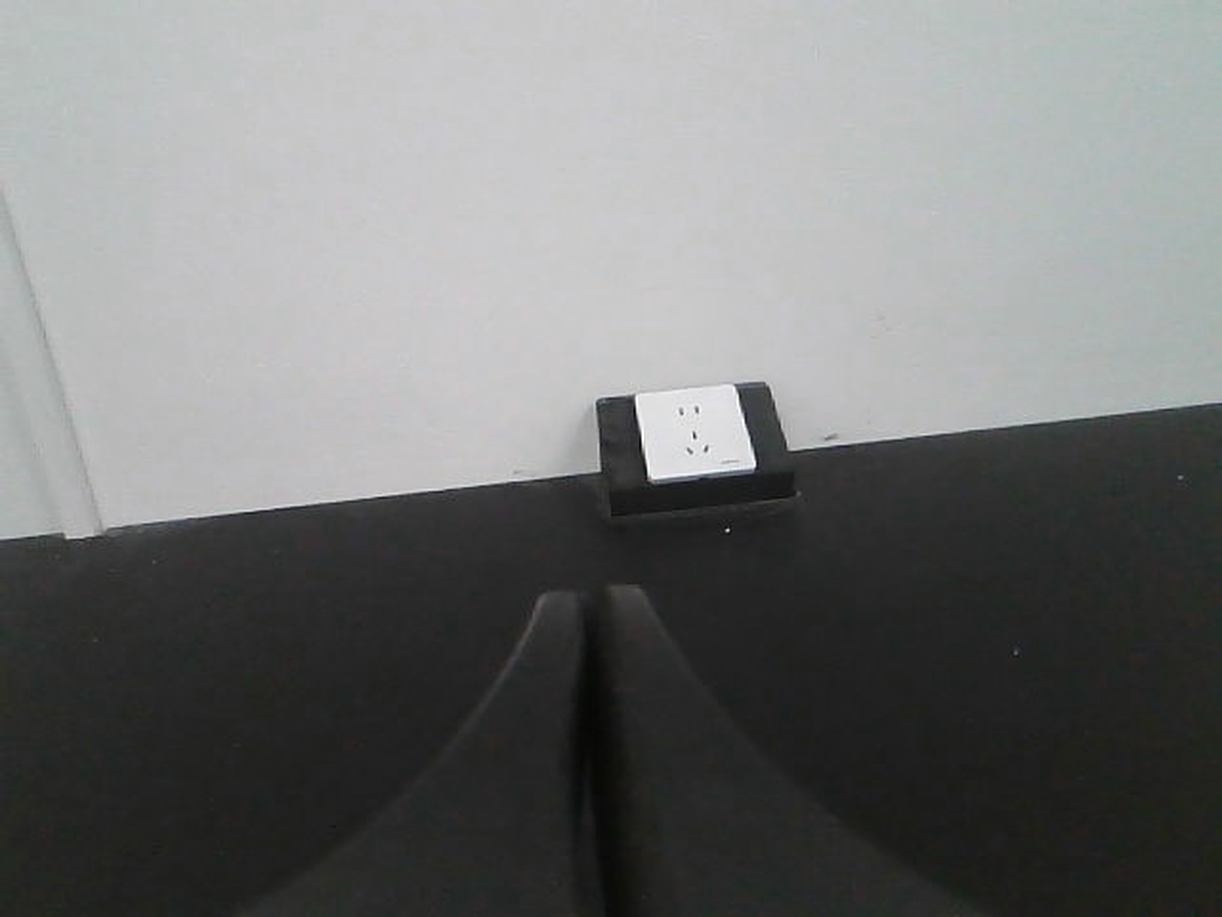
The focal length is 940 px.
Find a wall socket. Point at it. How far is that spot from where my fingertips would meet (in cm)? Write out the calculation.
Where the fingertips would meet: pixel (592, 648), depth ≈ 12.0 cm
Wall socket: pixel (694, 428), depth ≈ 76.3 cm
Ahead = object depth - fingertip depth = 76.3 - 12.0 = 64.3 cm
Right of the fingertips ≈ 8.4 cm
Down from the fingertips ≈ -1.8 cm
Straight-line distance = √(ahead² + right² + down²) = √(64.3² + 8.4² + (-1.8)²) = 64.9 cm
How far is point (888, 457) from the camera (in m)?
0.801
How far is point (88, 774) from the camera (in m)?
0.505
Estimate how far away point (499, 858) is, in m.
0.063
